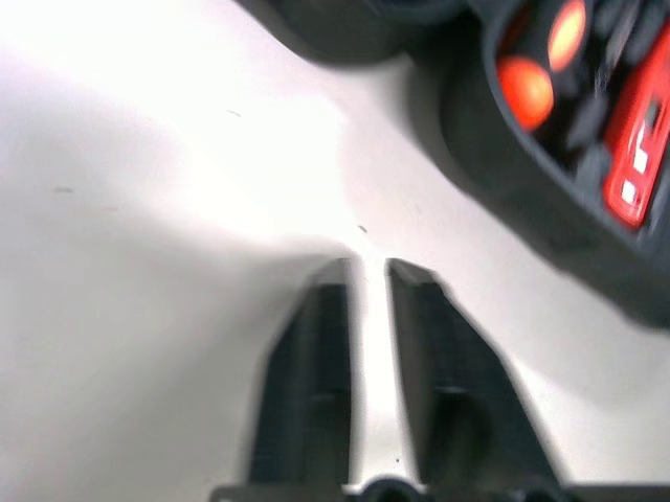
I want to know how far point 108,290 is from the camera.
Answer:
Estimated at 0.091 metres.
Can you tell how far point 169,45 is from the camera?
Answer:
0.104 metres or so.
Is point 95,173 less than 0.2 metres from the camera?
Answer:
yes
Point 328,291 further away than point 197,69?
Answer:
no
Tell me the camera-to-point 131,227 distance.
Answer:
0.095 metres from the camera.
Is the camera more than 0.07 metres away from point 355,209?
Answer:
yes
